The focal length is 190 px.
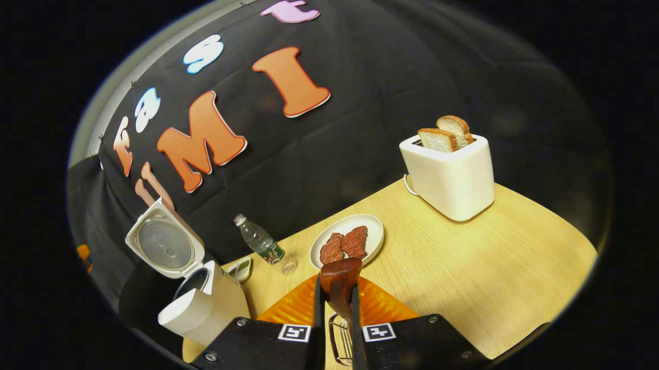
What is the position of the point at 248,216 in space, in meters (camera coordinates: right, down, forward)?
(-0.305, 0.129, 0.629)

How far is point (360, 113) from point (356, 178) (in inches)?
9.32

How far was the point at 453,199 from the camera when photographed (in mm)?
251

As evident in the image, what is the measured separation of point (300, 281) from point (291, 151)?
0.42m

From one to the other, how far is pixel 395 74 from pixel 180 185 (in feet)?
3.02

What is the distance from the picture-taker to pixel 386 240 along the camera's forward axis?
13.94 inches

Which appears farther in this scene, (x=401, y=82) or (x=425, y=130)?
(x=401, y=82)

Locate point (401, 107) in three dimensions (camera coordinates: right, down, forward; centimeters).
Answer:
(22.2, -28.2, 50.0)

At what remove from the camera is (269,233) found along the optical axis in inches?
26.00

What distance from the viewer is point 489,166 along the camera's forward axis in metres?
0.21

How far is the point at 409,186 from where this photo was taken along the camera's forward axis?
485mm

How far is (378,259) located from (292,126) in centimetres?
47.2

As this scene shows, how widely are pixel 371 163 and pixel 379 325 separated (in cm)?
54.4

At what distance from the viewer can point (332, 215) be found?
2.096ft

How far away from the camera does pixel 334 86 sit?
0.48 meters

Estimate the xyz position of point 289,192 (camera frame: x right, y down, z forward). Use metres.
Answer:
(-0.134, 0.027, 0.603)

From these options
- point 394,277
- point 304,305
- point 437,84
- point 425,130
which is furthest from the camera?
point 437,84

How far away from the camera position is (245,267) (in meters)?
0.54

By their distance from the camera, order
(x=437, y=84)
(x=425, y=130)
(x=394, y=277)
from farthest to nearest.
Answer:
(x=437, y=84) → (x=425, y=130) → (x=394, y=277)

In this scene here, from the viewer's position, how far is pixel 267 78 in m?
0.47

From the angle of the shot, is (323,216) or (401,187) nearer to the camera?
(401,187)

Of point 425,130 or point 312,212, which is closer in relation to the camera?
point 425,130

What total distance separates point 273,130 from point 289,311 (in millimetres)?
551
